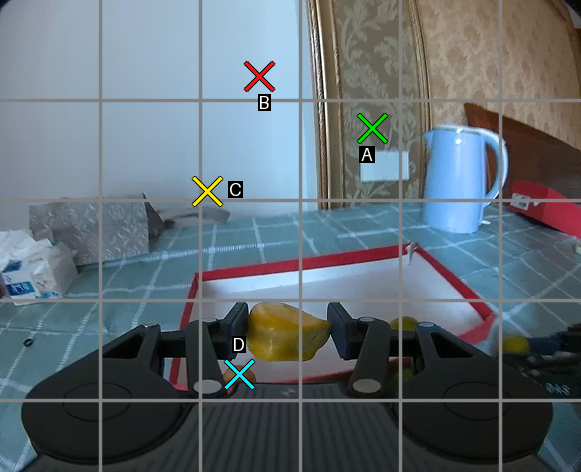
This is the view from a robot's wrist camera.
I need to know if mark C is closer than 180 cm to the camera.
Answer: yes
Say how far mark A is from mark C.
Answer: It's about 51.0 cm.
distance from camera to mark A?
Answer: 70.8 cm.
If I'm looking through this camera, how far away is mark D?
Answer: 19.3 cm from the camera.
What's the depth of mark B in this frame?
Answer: The camera is 67.2 cm from mark B.
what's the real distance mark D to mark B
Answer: Just about 75.1 cm.
